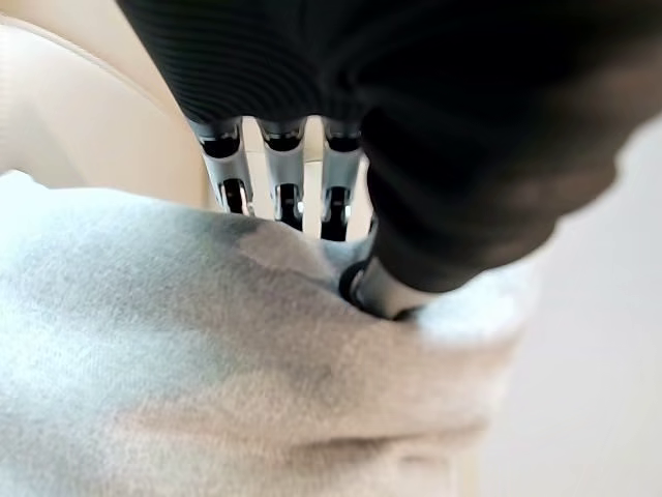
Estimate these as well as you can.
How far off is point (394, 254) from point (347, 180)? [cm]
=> 8 cm
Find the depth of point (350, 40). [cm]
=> 5 cm
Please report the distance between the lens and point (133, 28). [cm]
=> 7 cm
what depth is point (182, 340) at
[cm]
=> 10 cm
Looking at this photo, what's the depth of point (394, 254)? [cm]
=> 8 cm
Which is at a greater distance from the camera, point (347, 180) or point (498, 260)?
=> Point (347, 180)
